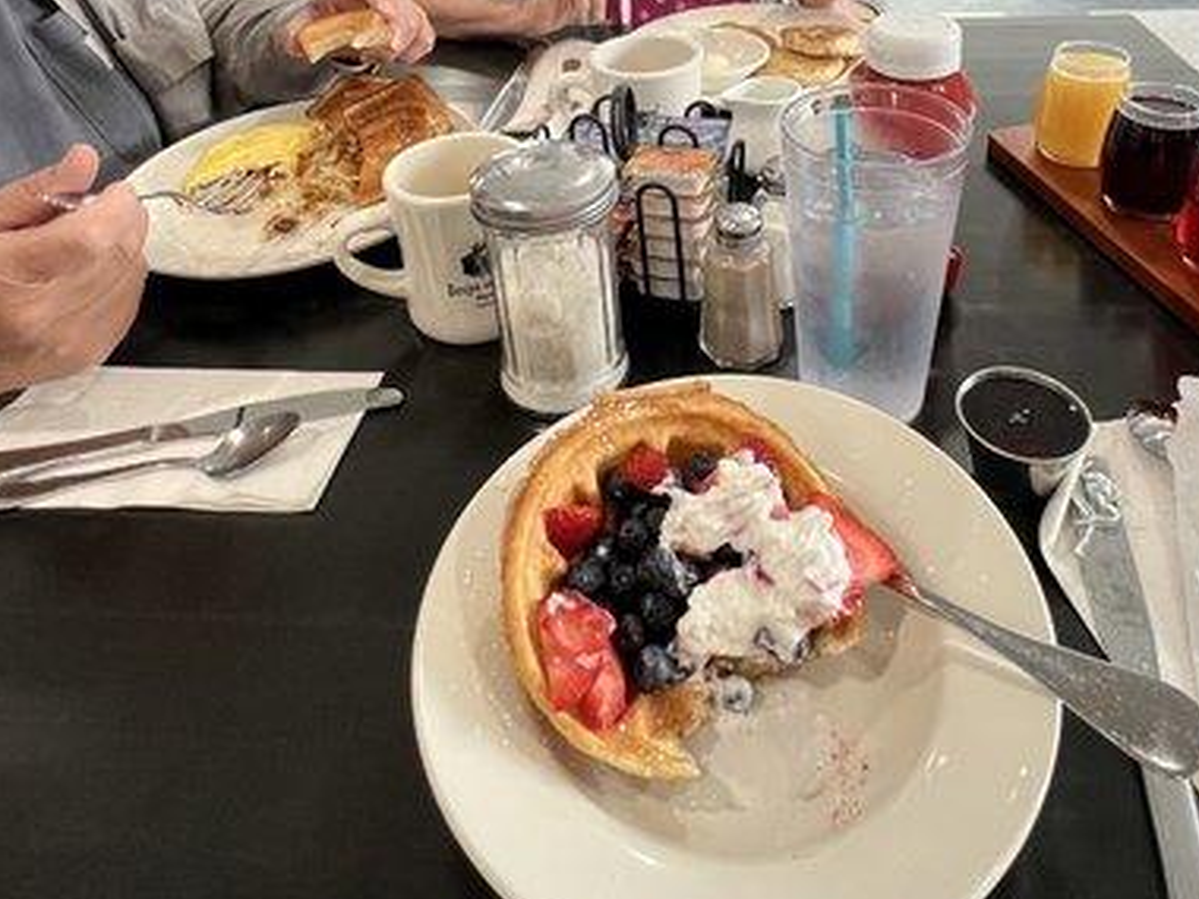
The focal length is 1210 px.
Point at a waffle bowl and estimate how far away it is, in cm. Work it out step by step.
Position in the image: (547, 566)
Endpoints: (604, 761), (664, 389)
Size in pixels = sqrt((664 - 604)**2 + (761 - 389)**2) = 377 px
Actual size ~ 13.9 cm
Distance = focal length * actual size / size in pixels = 1210 * 13.9 / 377 = 44.6 cm
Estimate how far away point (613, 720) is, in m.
0.400
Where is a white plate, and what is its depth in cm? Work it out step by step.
Position in the image: (780, 777)
Endpoints: (459, 840), (1045, 632)
Size in pixels = sqrt((1045 - 459)**2 + (840 - 632)**2) = 622 px
Actual size ~ 19.3 cm
Distance = focal length * actual size / size in pixels = 1210 * 19.3 / 622 = 37.5 cm
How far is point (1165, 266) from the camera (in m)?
0.607
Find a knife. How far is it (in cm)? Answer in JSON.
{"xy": [1187, 881], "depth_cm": 36.1}
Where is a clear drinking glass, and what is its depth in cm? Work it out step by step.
Position in the image: (872, 235)
Endpoints: (869, 402), (875, 86)
Size in pixels = sqrt((875 - 869)**2 + (402 - 86)**2) = 316 px
Actual size ~ 13.8 cm
Distance = focal length * actual size / size in pixels = 1210 * 13.8 / 316 = 52.8 cm
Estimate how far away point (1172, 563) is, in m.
0.464
